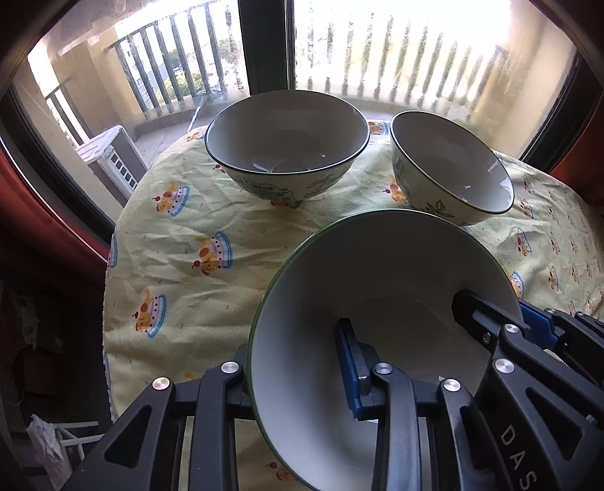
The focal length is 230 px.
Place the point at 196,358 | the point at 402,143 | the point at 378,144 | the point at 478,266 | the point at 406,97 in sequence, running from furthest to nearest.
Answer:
the point at 406,97, the point at 378,144, the point at 402,143, the point at 196,358, the point at 478,266

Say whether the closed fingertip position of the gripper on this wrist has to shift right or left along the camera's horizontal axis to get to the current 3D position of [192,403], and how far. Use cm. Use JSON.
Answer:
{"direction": "left", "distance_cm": 3.9}

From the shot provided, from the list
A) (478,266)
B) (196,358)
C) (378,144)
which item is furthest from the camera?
(378,144)

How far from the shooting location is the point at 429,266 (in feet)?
0.356

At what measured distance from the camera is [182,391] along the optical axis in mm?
69

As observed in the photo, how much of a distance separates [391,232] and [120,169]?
136.1 cm

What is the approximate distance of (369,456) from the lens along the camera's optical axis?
0.079m

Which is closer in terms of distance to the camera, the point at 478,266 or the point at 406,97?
the point at 478,266

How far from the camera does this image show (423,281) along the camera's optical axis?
114 millimetres

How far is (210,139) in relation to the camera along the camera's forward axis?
14.6cm

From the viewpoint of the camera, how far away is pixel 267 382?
0.240 feet

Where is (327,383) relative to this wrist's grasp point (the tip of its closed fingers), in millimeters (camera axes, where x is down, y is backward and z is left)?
(21, 32, -11)

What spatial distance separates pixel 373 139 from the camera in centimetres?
24.0

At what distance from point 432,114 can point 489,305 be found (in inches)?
7.66

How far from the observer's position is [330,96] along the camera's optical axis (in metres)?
0.171

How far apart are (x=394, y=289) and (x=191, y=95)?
2211mm

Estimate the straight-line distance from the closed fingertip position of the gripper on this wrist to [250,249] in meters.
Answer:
0.081

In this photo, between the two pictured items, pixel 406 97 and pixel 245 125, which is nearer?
pixel 245 125

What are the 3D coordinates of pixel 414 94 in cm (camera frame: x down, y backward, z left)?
(-37.2, -36.5, -24.0)

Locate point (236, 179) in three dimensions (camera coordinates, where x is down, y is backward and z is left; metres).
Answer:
(-0.057, -0.144, 0.045)

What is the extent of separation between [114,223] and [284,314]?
1.112 meters

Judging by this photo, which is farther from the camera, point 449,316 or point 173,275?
point 173,275

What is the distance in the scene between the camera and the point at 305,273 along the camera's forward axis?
3.65 inches

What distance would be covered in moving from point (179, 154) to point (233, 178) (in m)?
0.141

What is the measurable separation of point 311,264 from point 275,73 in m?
0.379

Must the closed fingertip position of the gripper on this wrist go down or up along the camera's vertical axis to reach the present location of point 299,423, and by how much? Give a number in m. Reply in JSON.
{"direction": "down", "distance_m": 0.026}

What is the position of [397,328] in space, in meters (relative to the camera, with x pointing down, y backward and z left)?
(0.036, -0.119, -0.052)
